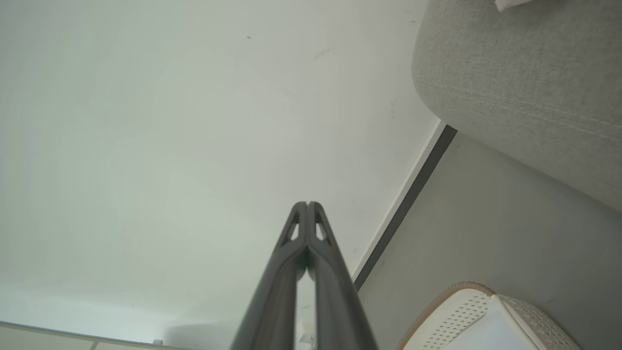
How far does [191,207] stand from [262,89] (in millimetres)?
405

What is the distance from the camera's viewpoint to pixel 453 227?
610 mm

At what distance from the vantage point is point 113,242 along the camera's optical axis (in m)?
0.747

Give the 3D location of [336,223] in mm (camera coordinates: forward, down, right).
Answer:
(768, 93, 86)

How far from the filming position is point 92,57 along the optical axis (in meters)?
0.495

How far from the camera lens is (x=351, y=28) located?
0.511m

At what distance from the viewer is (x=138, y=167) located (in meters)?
0.632

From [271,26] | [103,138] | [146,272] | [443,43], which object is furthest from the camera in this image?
[146,272]

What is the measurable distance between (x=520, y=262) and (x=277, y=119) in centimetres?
60.6

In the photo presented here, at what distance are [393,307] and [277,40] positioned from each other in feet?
2.705

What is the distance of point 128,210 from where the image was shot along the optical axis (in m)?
0.694

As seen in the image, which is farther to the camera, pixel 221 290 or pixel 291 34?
pixel 221 290

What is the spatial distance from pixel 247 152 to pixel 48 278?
894 millimetres

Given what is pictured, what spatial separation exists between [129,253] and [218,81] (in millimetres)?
644

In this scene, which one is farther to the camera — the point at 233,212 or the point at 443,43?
the point at 233,212

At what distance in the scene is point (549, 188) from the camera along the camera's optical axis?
41.6 centimetres

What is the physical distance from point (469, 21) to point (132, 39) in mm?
622

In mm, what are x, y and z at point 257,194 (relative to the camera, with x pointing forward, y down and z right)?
(698, -2, -155)

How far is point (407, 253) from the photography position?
758mm

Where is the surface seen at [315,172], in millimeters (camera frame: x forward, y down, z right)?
(677, -65, 15)

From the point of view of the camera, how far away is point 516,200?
47.0cm

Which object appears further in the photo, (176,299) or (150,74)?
(176,299)

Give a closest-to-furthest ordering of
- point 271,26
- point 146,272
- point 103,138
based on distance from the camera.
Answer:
1. point 271,26
2. point 103,138
3. point 146,272
